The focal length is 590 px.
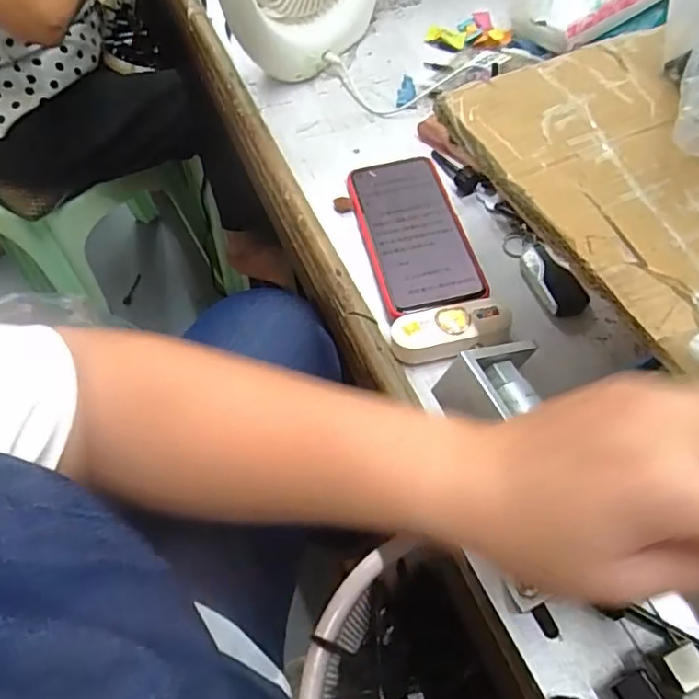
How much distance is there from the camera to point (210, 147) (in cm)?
86.0

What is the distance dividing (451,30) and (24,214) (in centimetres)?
66.6

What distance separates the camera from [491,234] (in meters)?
0.488

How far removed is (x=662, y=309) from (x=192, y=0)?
62.6 cm

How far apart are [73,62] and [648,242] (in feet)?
2.665

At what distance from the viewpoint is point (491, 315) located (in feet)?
1.346

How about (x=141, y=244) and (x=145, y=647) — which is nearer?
(x=145, y=647)

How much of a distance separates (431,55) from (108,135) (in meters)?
0.454

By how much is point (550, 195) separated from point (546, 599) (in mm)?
216

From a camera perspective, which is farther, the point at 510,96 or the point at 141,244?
the point at 141,244

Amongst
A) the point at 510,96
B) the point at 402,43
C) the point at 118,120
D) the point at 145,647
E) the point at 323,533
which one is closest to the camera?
the point at 145,647

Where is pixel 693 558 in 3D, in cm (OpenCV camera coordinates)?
(11.2, 6.8, 19.3)

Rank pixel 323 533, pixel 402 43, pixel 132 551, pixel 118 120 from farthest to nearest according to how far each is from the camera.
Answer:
pixel 118 120 > pixel 402 43 > pixel 323 533 > pixel 132 551

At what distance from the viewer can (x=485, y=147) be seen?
1.113 feet

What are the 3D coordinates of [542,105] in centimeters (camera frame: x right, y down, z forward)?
(11.6, -14.8, 35.7)

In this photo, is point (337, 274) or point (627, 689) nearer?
point (627, 689)

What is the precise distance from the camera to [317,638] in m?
0.488

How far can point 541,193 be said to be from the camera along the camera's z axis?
0.320 meters

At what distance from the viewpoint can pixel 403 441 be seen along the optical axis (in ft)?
0.808

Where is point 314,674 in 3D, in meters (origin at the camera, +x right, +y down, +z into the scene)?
(-0.029, 0.267, 0.485)

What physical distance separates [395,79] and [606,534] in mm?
514

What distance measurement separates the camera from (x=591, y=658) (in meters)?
0.302

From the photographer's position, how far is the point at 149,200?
1397mm
